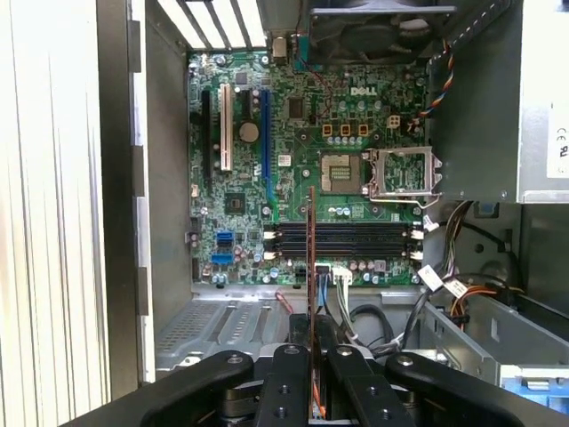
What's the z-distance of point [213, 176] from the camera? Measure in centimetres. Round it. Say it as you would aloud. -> Thirty-seven centimetres
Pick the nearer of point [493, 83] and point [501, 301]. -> Point [493, 83]
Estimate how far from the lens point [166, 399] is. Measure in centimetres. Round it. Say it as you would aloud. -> Nine centimetres
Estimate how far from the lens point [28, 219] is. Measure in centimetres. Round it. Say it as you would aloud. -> Forty centimetres
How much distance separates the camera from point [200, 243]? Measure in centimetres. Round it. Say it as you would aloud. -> Thirty-eight centimetres
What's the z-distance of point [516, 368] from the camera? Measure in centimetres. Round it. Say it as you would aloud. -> Twenty-three centimetres
